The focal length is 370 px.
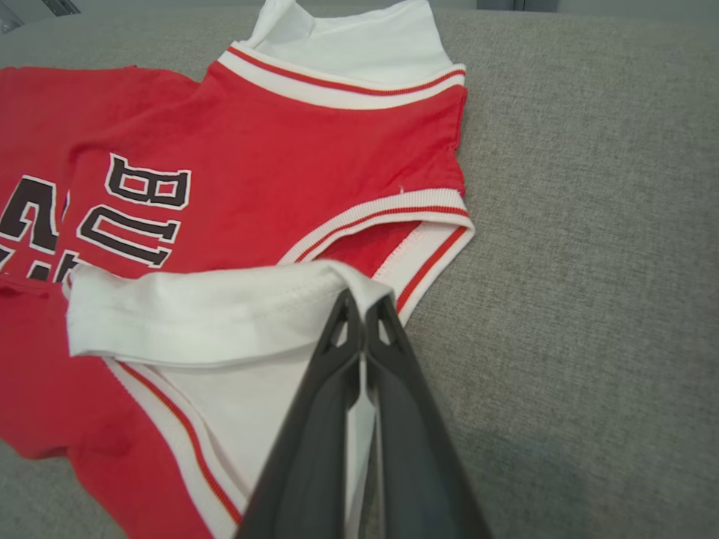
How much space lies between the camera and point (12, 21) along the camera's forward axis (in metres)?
0.74

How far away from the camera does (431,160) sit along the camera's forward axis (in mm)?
167

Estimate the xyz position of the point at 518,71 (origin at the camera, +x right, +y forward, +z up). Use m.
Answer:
(0.083, 0.192, 0.103)

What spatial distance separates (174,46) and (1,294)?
0.21 metres

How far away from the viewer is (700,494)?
0.11 metres

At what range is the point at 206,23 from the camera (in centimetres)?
28.5

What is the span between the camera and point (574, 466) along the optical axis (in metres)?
0.12

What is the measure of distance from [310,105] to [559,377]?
168 millimetres

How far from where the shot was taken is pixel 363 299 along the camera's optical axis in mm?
94

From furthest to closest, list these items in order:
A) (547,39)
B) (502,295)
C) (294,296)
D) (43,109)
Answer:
(43,109), (547,39), (502,295), (294,296)

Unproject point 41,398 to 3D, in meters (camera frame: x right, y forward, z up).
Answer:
(-0.137, 0.153, -0.056)

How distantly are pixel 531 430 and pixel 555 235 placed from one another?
74 mm

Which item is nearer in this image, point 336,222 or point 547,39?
point 336,222

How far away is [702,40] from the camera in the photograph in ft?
0.59

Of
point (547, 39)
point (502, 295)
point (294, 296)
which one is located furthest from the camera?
point (547, 39)

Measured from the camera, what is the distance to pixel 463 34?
217 mm

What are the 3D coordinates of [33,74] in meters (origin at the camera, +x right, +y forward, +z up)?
(-0.267, 0.285, 0.160)

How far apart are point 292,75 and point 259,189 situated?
0.230ft

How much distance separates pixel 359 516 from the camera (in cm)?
11.9

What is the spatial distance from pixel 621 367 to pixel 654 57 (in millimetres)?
159

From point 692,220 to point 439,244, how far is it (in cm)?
9.4

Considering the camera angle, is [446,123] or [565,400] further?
[446,123]

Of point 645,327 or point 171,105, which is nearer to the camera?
point 645,327
